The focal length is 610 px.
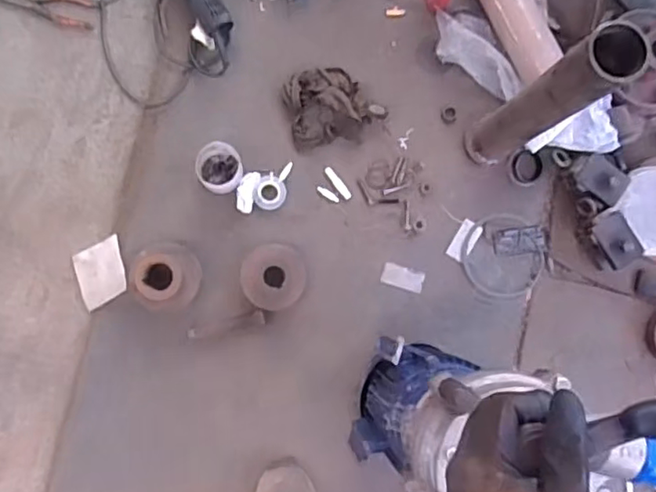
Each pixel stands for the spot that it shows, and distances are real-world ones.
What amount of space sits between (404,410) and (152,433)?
20.70 inches

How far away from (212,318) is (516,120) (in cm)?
64.6

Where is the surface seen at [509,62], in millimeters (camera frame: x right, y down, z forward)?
(358, -362, 1217)

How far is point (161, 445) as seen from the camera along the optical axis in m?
1.131

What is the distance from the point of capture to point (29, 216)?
1.139 meters

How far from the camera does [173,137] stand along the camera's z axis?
116.6 centimetres

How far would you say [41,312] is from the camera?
113.1cm

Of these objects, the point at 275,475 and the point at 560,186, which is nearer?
the point at 275,475

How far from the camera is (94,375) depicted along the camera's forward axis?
1.125 m

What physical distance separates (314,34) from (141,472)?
35.45 inches

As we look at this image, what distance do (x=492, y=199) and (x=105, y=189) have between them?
750 mm

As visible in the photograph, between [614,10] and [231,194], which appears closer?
[231,194]

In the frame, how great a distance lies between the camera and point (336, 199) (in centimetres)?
118.7

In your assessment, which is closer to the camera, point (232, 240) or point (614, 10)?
point (232, 240)

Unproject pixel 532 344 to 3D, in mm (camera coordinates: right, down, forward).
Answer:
(400, 193, 1213)

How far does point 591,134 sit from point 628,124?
3.84 inches

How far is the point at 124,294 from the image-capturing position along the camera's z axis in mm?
1114

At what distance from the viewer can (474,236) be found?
3.992 feet

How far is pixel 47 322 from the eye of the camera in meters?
1.131

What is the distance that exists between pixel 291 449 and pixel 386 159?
58.9 centimetres

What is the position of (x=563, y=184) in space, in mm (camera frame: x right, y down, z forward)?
(467, -122, 1228)
